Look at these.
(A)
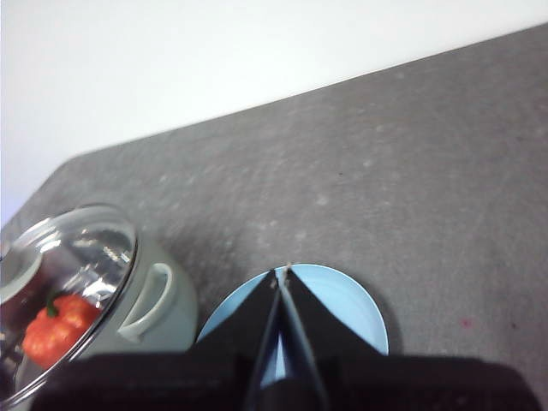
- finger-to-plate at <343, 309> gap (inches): 10.9
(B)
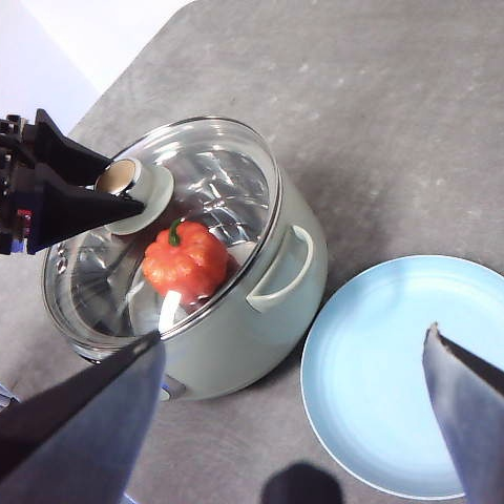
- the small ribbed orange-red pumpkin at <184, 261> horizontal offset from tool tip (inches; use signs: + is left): 3.9
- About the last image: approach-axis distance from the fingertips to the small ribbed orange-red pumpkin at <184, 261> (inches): 11.0
